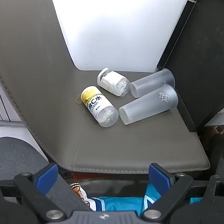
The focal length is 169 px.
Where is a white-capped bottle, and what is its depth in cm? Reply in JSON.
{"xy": [113, 83], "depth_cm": 52.7}
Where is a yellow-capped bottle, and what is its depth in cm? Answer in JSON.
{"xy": [99, 107], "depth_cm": 44.8}
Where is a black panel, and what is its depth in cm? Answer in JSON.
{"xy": [216, 59], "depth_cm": 39.6}
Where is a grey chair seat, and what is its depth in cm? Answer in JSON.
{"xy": [128, 146], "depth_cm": 43.8}
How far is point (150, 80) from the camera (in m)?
0.54
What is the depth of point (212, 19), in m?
0.37
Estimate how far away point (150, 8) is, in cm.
46.5
